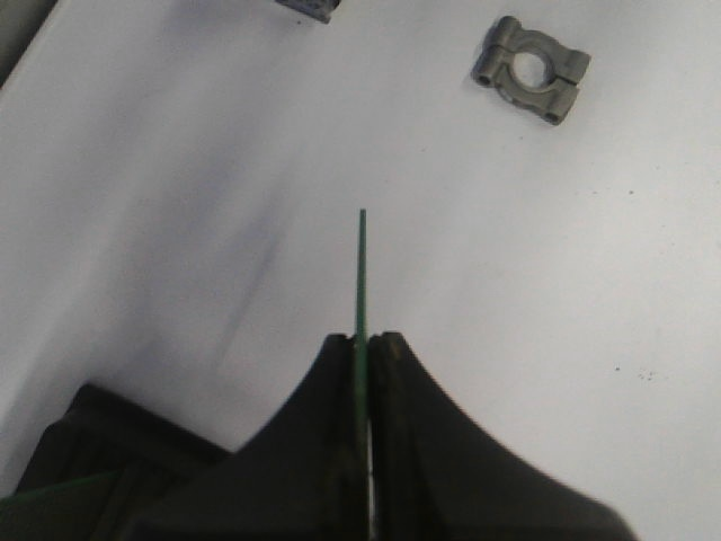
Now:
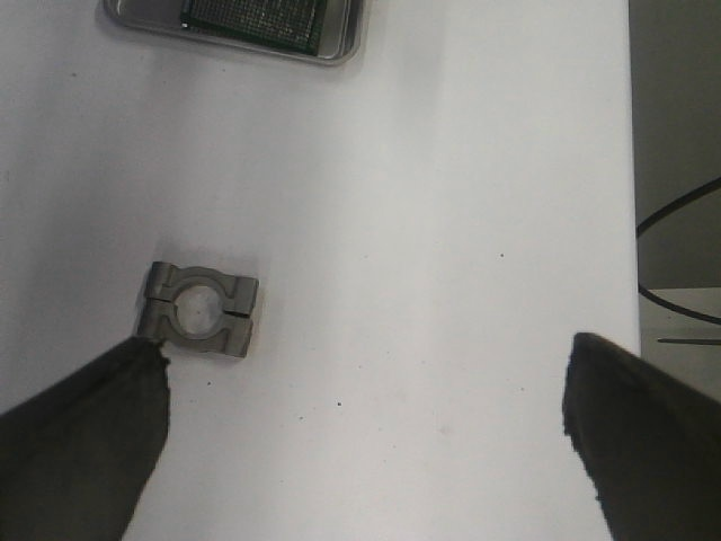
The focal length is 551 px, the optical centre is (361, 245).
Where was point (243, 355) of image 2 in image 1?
[559, 122]
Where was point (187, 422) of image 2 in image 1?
[497, 163]
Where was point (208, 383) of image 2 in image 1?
[521, 138]
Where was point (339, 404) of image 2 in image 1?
[631, 192]
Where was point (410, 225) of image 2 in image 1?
out of view
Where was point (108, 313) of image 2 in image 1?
[449, 53]
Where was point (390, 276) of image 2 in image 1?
[704, 97]
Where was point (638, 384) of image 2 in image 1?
on the gripper
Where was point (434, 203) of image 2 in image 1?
out of view
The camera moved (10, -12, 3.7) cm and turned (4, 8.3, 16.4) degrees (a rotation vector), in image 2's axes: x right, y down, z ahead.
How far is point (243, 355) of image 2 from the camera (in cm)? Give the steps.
Same point in image 1: (559, 122)
Lens distortion: small
With the camera's turn undone = (559, 122) rotated by (-4, -8.3, -16.4) degrees = (437, 128)
Disparity in y = 128 - 355 = -227 px
Pixels from centre = 128 - 245 = -117 px
Depth = (focal length × move down - pixels from centre × move ahead) / disparity = (551 × (-12) - (-117) × 3.7) / (-227) = (-6612 - (-432.9)) / (-227) = -6179.1 / (-227) = 27.2 cm
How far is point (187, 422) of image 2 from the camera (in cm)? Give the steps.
Same point in image 1: (497, 163)
Lens distortion: small
With the camera's turn undone = (497, 163) rotated by (-4, -8.3, -16.4) degrees = (393, 180)
Disparity in y = 180 - 422 = -242 px
Pixels from centre = 180 - 245 = -65 px
Depth = (focal length × move down - pixels from centre × move ahead) / disparity = (551 × (-12) - (-65) × 3.7) / (-242) = (-6612 - (-240.5)) / (-242) = -6371.5 / (-242) = 26.3 cm
